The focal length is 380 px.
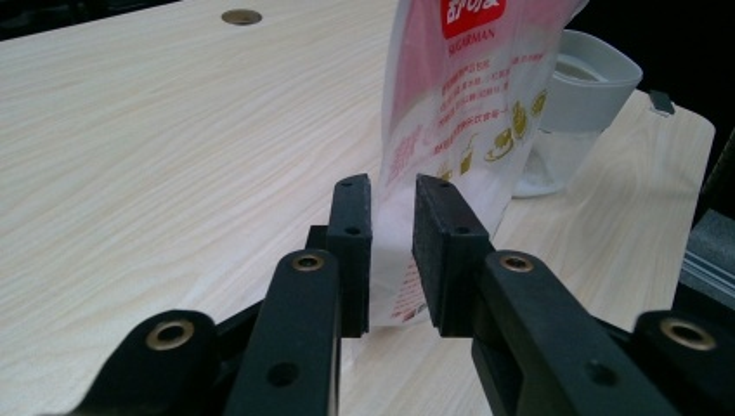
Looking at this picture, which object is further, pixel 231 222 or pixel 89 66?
pixel 89 66

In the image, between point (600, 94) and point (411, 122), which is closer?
point (411, 122)

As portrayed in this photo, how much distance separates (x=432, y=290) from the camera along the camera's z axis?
0.090 metres

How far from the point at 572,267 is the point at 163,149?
1.032 feet

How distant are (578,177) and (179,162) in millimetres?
330

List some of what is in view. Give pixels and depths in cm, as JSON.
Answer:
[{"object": "pouch", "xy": [449, 111], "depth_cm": 12.8}]

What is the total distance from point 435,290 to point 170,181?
9.60 inches

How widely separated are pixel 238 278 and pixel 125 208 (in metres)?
0.096

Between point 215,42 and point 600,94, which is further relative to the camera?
point 215,42

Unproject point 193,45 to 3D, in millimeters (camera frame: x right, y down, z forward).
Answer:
(-187, -176, 406)

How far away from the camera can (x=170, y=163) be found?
11.07 inches

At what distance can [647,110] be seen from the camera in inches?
16.77

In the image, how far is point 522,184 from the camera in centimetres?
28.6

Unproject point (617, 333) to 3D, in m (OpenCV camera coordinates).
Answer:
(0.044, 0.022, 0.065)

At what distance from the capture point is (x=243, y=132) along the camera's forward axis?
1.037 feet

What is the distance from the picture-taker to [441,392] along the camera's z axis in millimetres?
193

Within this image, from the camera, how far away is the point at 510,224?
0.279 metres

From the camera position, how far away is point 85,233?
0.233 m
